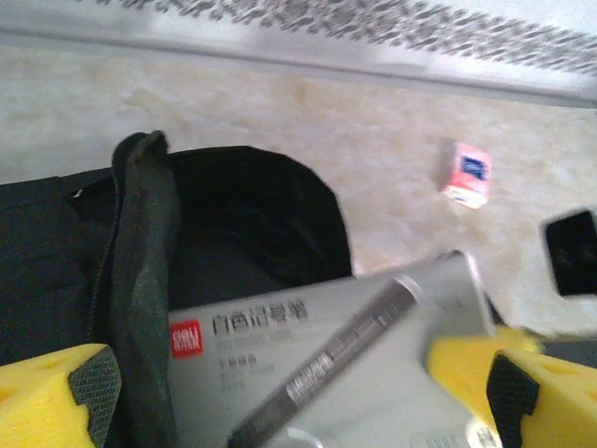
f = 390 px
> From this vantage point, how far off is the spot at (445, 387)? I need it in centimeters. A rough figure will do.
15 cm
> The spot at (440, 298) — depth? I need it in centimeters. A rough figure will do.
16 cm
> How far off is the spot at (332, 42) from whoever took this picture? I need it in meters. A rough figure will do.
0.51 m
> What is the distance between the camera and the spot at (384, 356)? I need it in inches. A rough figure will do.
6 in
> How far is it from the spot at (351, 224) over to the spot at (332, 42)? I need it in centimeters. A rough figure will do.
25 cm
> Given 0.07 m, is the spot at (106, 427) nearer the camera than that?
no
